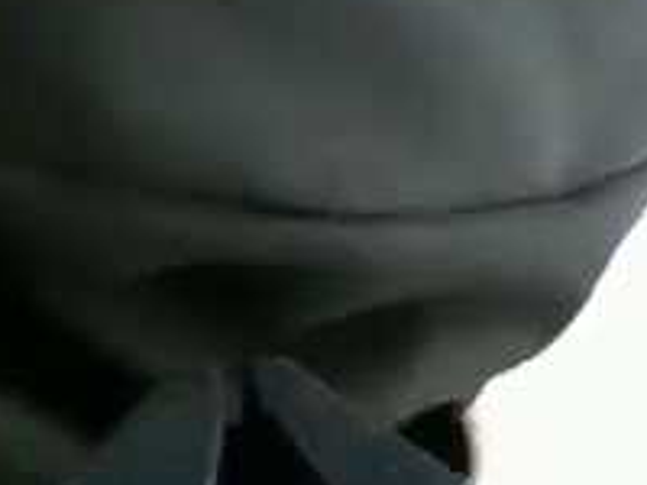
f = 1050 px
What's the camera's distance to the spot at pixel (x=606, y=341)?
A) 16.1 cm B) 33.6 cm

B

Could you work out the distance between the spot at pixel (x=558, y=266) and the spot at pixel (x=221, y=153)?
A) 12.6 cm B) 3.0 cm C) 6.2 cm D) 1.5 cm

C

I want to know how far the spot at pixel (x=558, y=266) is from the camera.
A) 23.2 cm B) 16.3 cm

B

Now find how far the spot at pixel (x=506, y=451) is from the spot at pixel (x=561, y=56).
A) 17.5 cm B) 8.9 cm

A

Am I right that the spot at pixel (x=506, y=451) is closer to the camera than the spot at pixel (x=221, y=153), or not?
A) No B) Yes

A

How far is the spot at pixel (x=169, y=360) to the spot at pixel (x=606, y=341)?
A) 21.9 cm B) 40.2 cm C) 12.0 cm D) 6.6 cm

A

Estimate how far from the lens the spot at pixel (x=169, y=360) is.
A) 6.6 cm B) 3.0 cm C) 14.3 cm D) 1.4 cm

C

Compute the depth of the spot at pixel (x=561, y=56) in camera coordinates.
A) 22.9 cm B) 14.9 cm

B

